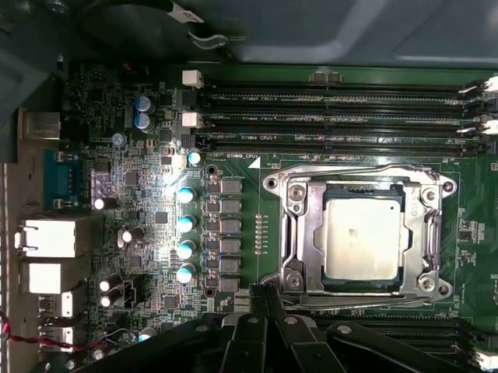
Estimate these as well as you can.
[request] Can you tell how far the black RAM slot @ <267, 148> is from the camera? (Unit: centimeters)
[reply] 16.2
